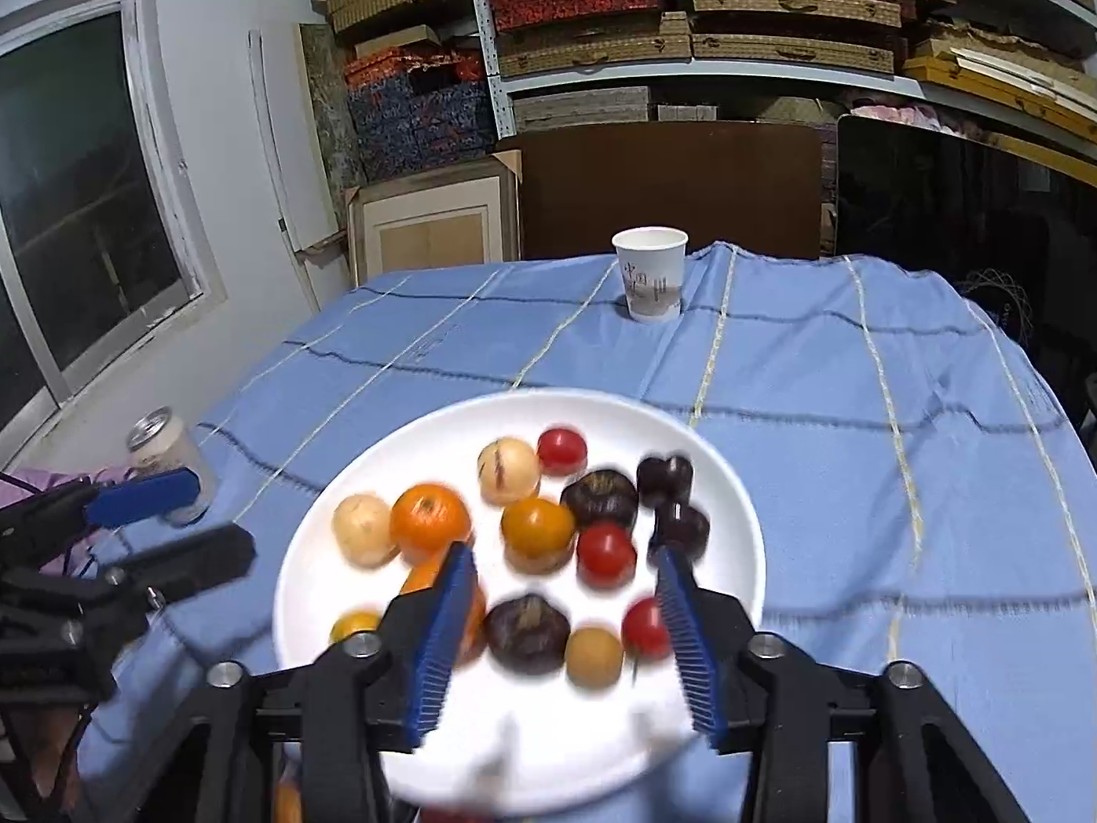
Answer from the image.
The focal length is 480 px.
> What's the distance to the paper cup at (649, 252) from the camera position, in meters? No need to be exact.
approx. 0.42 m
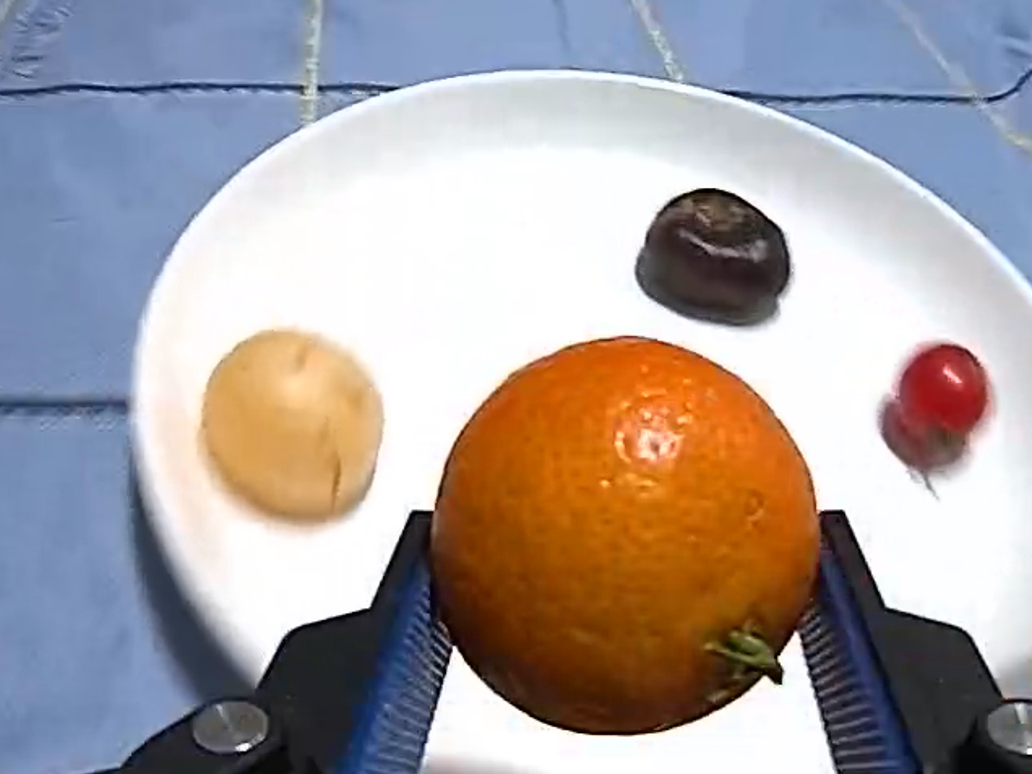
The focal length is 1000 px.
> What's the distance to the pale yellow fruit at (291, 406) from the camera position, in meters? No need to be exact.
approx. 0.21 m
